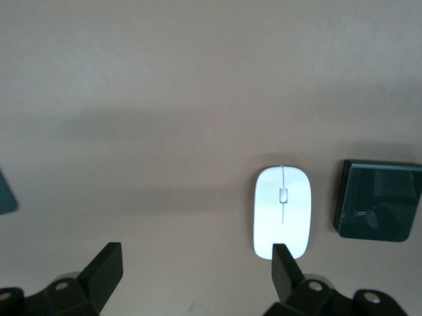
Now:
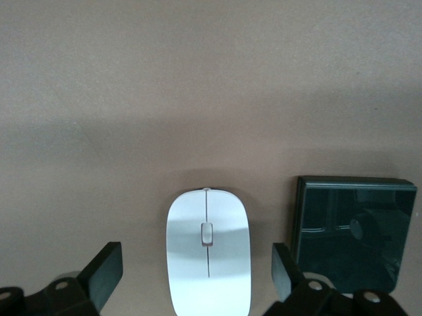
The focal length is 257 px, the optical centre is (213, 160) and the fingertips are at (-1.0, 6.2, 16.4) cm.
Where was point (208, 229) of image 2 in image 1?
[284, 192]
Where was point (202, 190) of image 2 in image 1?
[279, 166]
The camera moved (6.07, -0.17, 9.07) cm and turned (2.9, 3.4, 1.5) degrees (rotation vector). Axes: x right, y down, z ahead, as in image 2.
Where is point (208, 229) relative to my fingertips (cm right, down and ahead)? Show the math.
Same point in image 1: (284, 192)
Lens distortion: small
Without the rotation = (284, 192) rotated by (-2.9, -3.4, -1.5) degrees = (269, 203)
Parallax in x = 269 - 208 = 61 px
Pixels from centre = 269 - 213 = 56 px
Depth = (focal length · move right - pixels from centre · move ahead) / parallax = (257 · 6.07 - 56 · 9.07) / 61 = (1559.99 - 507.92) / 61 = 1052.07 / 61 = 17.2 cm
Right of the camera = (x - centre x) · depth / focal length = (208 - 213) · 17.2 / 257 = -0.3 cm
Down from the camera = (y - centre y) · depth / focal length = (229 - 160) · 17.2 / 257 = 4.6 cm
From the fingertips = (right, down, depth) - fingertips = (-0.3, 4.6, 17.2) - (-1.0, 6.2, 16.4) = (0.7, -1.6, 0.8) cm
Would the fingertips close on that exact spot? maybe
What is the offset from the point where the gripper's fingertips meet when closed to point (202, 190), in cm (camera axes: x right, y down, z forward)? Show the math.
Same point in image 1: (279, 166)
Lens distortion: small
Without the rotation = (279, 166) rotated by (-2.9, -3.4, -1.5) degrees = (263, 177)
Parallax in x = 263 - 202 = 61 px
Pixels from centre = 263 - 213 = 50 px
Depth = (focal length · move right - pixels from centre · move ahead) / parallax = (257 · 6.07 - 50 · 9.07) / 61 = (1559.99 - 453.5) / 61 = 1106.49 / 61 = 18.1 cm
Right of the camera = (x - centre x) · depth / focal length = (202 - 213) · 18.1 / 257 = -0.8 cm
Down from the camera = (y - centre y) · depth / focal length = (190 - 160) · 18.1 / 257 = 2.1 cm
From the fingertips = (right, down, depth) - fingertips = (-0.8, 2.1, 18.1) - (-1.0, 6.2, 16.4) = (0.2, -4.1, 1.7) cm
Would the fingertips close on that exact spot? no
